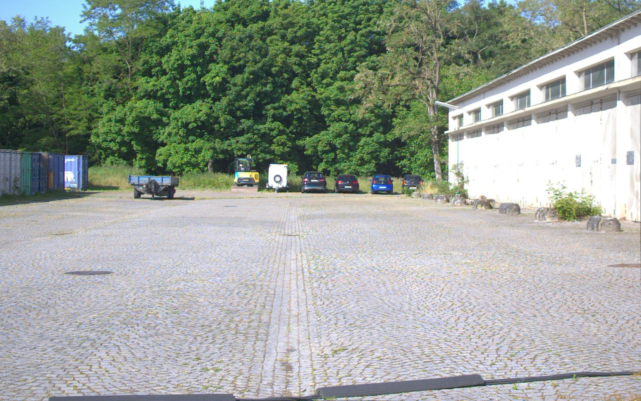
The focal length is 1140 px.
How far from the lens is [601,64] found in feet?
119

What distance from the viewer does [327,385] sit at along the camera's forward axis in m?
8.33

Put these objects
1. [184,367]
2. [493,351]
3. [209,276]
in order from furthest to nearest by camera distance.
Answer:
[209,276]
[493,351]
[184,367]

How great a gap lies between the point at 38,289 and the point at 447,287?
5272mm

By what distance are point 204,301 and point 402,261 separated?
695 cm

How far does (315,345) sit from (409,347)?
0.92 meters

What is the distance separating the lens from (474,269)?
57.6ft

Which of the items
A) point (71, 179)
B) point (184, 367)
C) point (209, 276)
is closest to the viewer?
point (184, 367)

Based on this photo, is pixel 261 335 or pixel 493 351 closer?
pixel 493 351

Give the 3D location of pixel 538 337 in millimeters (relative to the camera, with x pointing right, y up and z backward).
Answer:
(2003, -1270, -10422)

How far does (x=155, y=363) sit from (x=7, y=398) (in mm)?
1569

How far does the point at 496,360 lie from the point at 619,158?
26.8 meters

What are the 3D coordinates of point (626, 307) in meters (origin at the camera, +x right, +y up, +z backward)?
(3.33, -1.20, -12.35)

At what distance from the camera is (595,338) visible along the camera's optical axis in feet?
33.8

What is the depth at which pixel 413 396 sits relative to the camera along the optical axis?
7899 mm

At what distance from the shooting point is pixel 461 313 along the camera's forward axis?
40.3ft

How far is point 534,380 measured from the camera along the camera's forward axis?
838 centimetres

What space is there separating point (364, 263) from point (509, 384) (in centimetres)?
1080

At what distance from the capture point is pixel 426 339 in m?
10.6

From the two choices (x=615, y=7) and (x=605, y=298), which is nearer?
(x=605, y=298)

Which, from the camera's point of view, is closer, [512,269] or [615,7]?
[512,269]

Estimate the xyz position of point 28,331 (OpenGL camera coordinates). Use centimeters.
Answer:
(-267, -123, -1052)

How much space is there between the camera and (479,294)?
14096mm
